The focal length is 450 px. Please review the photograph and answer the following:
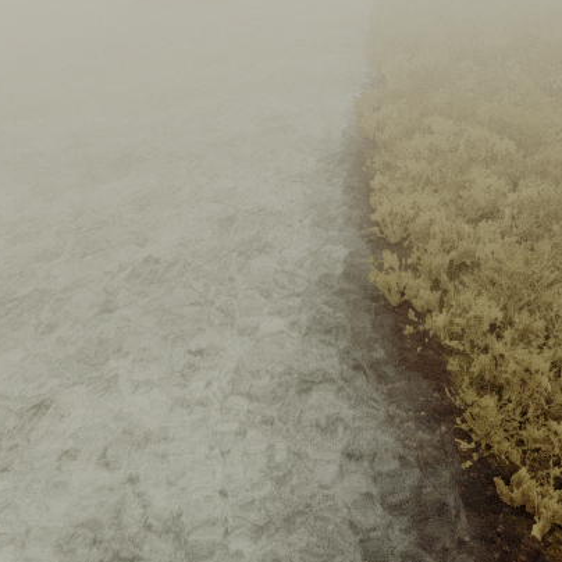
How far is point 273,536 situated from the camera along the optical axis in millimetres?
3254

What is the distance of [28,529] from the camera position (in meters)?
3.50

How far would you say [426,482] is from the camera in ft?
11.1

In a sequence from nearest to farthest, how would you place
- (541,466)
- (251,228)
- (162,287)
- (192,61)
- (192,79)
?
(541,466), (162,287), (251,228), (192,79), (192,61)

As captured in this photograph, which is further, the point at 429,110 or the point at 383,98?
the point at 383,98

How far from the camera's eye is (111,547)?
10.9 feet

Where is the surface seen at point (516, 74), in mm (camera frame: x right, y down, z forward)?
(5563, -4828, 11062)

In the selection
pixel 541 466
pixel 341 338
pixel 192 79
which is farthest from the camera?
pixel 192 79

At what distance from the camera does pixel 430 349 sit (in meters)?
4.46

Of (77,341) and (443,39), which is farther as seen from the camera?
(443,39)

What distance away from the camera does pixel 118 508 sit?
3.58 m

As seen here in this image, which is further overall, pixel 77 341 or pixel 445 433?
pixel 77 341

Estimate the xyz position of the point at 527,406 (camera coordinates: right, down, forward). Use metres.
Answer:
(2.06, 1.06, 3.68)

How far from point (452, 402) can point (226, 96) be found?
12.2 m

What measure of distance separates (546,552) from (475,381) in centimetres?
149

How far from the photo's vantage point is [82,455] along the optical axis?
4.02m

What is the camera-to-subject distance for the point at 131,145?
10.9 meters

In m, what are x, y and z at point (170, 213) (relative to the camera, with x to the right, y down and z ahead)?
(-1.91, -1.13, 7.75)

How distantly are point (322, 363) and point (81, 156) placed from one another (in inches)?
346

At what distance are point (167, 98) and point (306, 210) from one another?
9318mm

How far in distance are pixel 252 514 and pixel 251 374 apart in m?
1.47

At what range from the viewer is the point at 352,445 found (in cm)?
375
